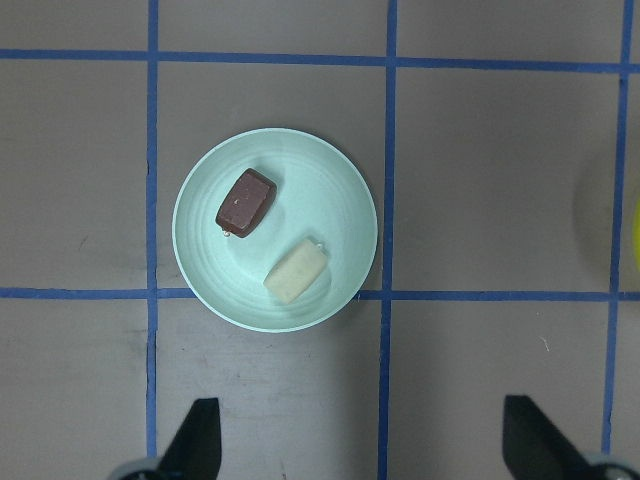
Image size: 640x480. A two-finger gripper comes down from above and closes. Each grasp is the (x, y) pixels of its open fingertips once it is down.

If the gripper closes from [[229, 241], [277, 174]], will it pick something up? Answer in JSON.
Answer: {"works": true}

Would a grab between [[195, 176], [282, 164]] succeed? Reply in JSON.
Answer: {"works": false, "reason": "slips"}

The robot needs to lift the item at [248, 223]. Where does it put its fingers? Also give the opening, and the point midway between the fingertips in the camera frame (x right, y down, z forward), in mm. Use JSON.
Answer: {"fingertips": [[223, 188], [273, 221]], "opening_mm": 59, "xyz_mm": [-76, -34, 462]}

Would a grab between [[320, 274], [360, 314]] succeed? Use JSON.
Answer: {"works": false, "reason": "finger_hits_object"}

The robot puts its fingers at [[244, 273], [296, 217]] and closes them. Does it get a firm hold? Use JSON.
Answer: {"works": false, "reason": "misses"}

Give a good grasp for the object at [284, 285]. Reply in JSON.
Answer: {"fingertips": [[277, 250], [318, 290]]}

